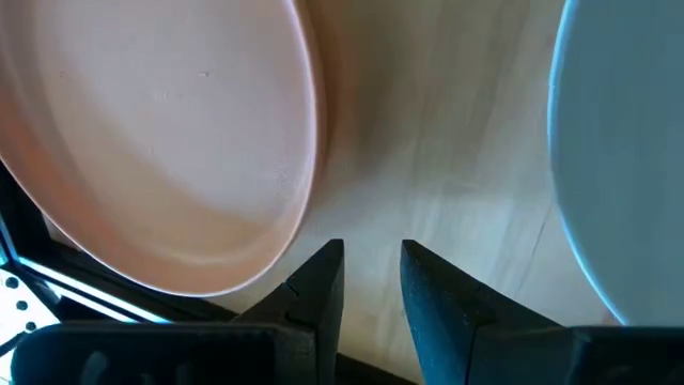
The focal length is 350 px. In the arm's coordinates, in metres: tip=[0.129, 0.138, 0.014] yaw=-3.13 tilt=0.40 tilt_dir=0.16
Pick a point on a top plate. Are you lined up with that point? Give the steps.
Top plate: pixel (160, 92)
Spot straight below the gripper: (398, 218)
Gap right in the picture ≈ -0.107 m
Gap up in the picture ≈ 0.043 m
Picture right, in the arm's axes = (cos(yaw), sin(yaw)) = (cos(-3.13), sin(-3.13)) = (-1.000, -0.012)
Picture up, in the arm's axes = (-sin(yaw), cos(yaw)) = (0.012, -1.000)
Move = gap right × picture right + gap up × picture up = -0.107 × (-1.000, -0.012) + 0.043 × (0.012, -1.000) = (0.108, -0.042) m
Target = tip + move = (0.129, 0.138) + (0.108, -0.042) = (0.237, 0.096) m
Distance to move = √(0.108² + (-0.042)²) = 0.116 m
Lined up (within 0.02 m)? 0.116 ≥ 0.02, so no
